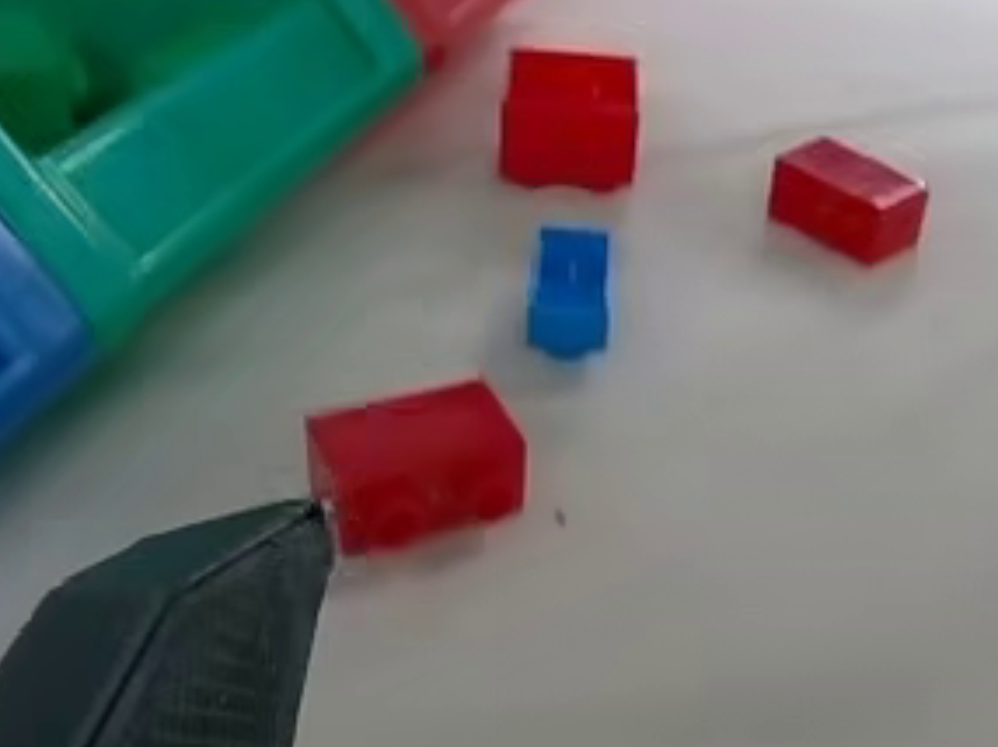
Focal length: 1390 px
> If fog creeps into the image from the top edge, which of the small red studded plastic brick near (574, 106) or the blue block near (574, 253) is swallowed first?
The small red studded plastic brick
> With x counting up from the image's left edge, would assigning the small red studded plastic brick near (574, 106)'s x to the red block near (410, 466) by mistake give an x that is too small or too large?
Too large
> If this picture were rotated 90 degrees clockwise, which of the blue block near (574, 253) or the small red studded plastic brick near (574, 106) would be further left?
The blue block
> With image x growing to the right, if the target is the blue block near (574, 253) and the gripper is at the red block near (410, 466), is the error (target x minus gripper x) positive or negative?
Positive
